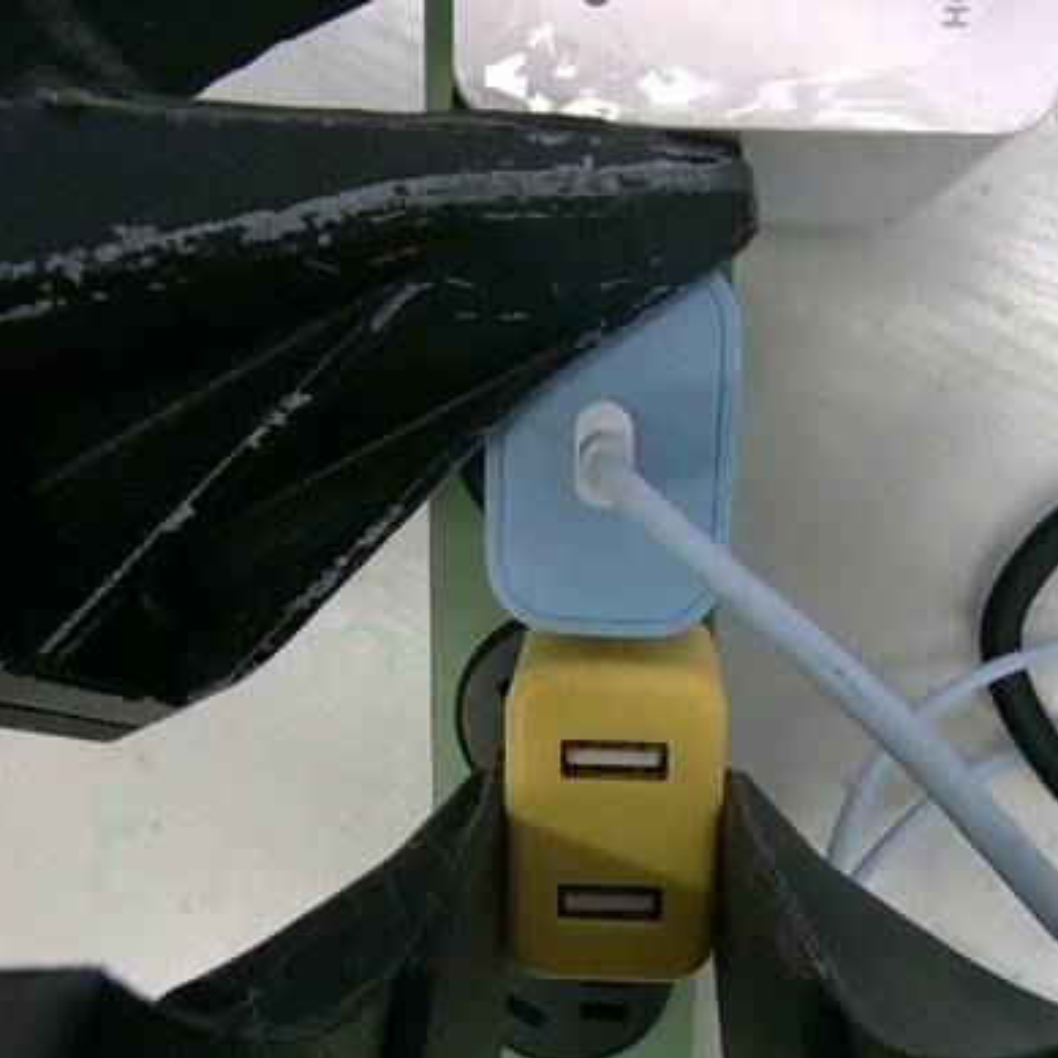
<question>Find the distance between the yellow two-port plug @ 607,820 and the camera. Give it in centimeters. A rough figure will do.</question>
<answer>13 cm</answer>
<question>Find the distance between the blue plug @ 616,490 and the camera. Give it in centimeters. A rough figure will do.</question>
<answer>12 cm</answer>
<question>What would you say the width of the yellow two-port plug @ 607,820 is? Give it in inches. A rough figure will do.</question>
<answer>1 in</answer>
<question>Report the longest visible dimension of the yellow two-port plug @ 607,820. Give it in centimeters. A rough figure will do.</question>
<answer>4 cm</answer>
